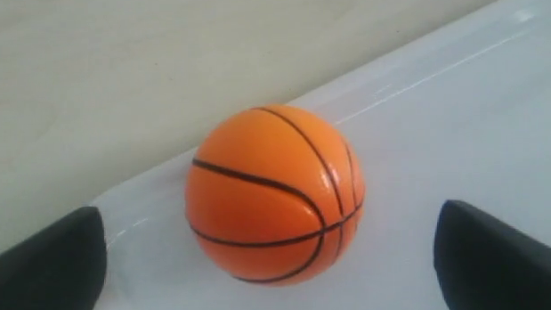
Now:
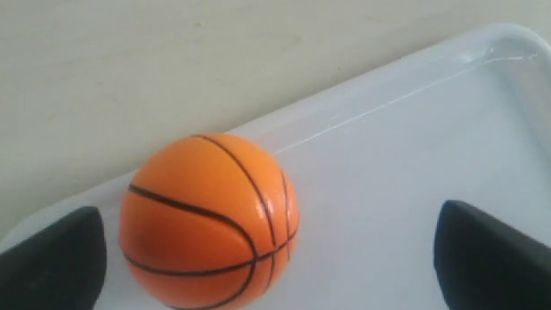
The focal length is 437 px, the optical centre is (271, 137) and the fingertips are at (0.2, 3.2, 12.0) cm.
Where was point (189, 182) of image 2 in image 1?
[251, 154]
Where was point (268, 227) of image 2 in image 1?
[335, 197]
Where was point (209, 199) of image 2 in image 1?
[273, 171]
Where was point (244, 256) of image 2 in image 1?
[311, 227]
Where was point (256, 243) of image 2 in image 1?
[323, 213]
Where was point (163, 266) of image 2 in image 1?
[229, 238]
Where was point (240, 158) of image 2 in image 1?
[302, 128]
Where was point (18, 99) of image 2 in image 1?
[79, 83]
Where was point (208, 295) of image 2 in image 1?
[275, 266]
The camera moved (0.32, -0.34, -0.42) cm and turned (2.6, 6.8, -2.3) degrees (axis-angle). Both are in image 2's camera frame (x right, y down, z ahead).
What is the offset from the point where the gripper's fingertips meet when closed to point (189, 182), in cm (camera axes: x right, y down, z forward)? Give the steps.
In image 1: (251, 154)
Lens distortion: small
Without the rotation = (251, 154) rotated by (-2.6, -6.8, 2.3) degrees = (197, 172)
Parallax in y = 172 − 182 = -10 px
Pixels from centre = 172 − 137 = 35 px
Depth = (focal length × move down − pixels from centre × move ahead) / parallax = (437 × (-0.34) − 35 × (-0.42)) / (-10) = (-148.58 − (-14.7)) / (-10) = -133.88 / (-10) = 13.4 cm
Right of the camera = (x − centre x) × depth / focal length = (189 − 271) × 13.4 / 437 = -2.5 cm
Down from the camera = (y − centre y) × depth / focal length = (182 − 137) × 13.4 / 437 = 1.4 cm
Offset = (right, down, depth) − fingertips = (-2.5, 1.4, 13.4) − (0.2, 3.2, 12.0) = (-2.7, -1.8, 1.4) cm
Between the fingers? no
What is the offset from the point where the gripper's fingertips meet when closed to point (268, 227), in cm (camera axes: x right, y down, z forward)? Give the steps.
In image 1: (335, 197)
Lens distortion: small
Without the rotation = (335, 197) rotated by (-2.6, -6.8, 2.3) degrees = (280, 218)
Parallax in x = 280 − 268 = 12 px
Pixels from centre = 280 − 271 = 9 px
Depth = (focal length × move right − pixels from centre × move ahead) / parallax = (437 × 0.32 − 9 × (-0.42)) / 12 = (139.84 − (-3.78)) / 12 = 143.62 / 12 = 12.0 cm
Right of the camera = (x − centre x) × depth / focal length = (268 − 271) × 12.0 / 437 = -0.1 cm
Down from the camera = (y − centre y) × depth / focal length = (227 − 137) × 12.0 / 437 = 2.5 cm
Offset = (right, down, depth) − fingertips = (-0.1, 2.5, 12.0) − (0.2, 3.2, 12.0) = (-0.3, -0.7, 0.0) cm
Between the fingers? yes
